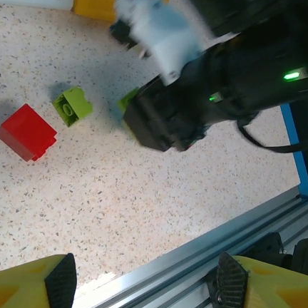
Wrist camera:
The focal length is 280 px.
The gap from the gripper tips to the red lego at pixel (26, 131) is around twenty centimetres.
